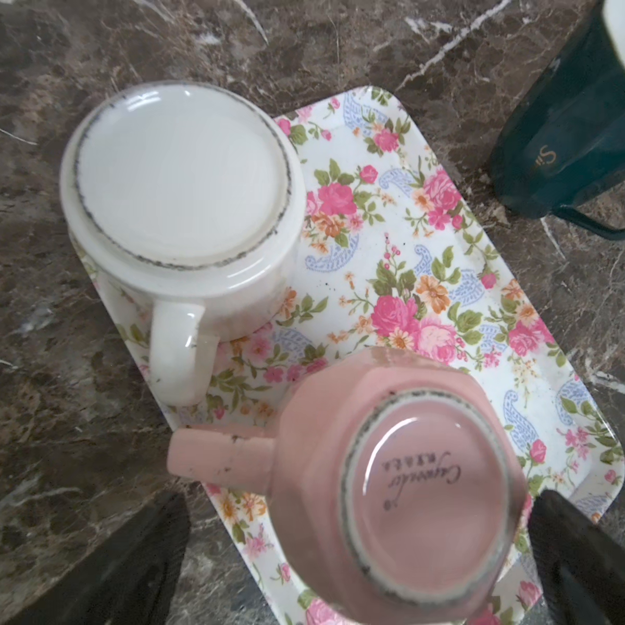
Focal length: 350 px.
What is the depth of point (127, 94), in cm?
12.3
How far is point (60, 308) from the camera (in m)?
0.177
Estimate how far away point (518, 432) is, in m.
0.224
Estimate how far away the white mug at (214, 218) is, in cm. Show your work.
Actual size ≈ 7.5 cm
Edges: (108, 274), (301, 173)
Apparent size = sqrt((301 - 108)^2 + (274 - 173)^2) = 218 px
Distance = focal length * actual size / apparent size = 350 * 7.5 / 218 = 12.0 cm
